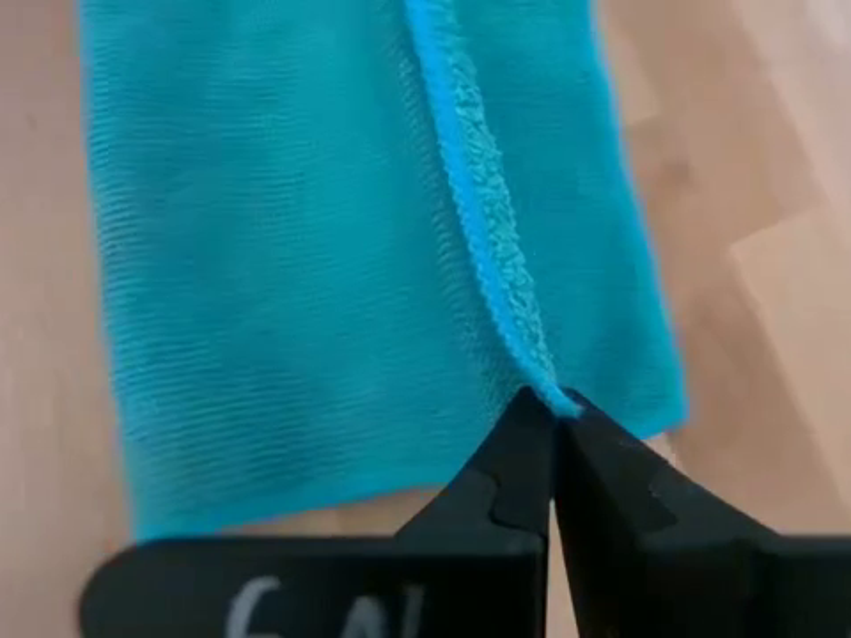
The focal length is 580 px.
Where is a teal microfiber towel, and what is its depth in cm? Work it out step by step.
Position in the image: (376, 256)
Edge pixels: (104, 272), (630, 194)
Apparent size = √((630 - 104)² + (272 - 194)²) = 532 px
Physical size ≈ 14.6 cm
Distance from the camera = focal length × physical size / apparent size = 580 × 14.6 / 532 = 15.9 cm
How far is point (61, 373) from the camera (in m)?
0.138
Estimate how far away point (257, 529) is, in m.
0.138
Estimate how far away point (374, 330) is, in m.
0.151
